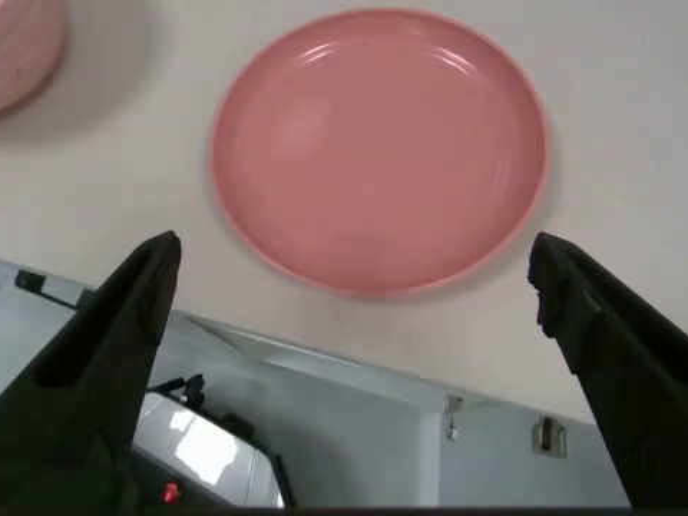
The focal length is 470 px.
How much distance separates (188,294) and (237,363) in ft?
2.56

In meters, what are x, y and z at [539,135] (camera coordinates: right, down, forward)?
(0.095, -0.060, 0.231)

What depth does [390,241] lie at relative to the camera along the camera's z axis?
0.24 metres

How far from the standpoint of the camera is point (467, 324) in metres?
0.22

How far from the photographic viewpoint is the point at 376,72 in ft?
0.87

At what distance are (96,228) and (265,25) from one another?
0.16 m

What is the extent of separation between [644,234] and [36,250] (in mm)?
315

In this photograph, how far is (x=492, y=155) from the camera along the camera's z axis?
0.24 m

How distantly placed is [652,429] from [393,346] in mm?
143

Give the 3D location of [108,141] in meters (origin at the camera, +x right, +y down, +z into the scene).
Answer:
(-0.141, -0.069, 0.272)

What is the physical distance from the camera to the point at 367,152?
261 millimetres

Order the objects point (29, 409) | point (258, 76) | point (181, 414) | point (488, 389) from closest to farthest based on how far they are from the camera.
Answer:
point (29, 409)
point (488, 389)
point (258, 76)
point (181, 414)

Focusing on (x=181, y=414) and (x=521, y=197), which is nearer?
(x=521, y=197)

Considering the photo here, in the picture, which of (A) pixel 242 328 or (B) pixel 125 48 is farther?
(B) pixel 125 48

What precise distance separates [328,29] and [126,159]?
0.452ft

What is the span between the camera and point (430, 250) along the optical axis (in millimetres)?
234

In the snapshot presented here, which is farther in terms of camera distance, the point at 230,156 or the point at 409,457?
the point at 409,457

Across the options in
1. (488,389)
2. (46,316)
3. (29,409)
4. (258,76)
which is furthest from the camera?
(46,316)

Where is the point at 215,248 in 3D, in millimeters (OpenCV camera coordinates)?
(-67, -5, 243)

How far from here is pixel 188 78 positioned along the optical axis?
11.19 inches

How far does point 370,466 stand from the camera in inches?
35.31

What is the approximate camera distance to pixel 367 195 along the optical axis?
9.94 inches
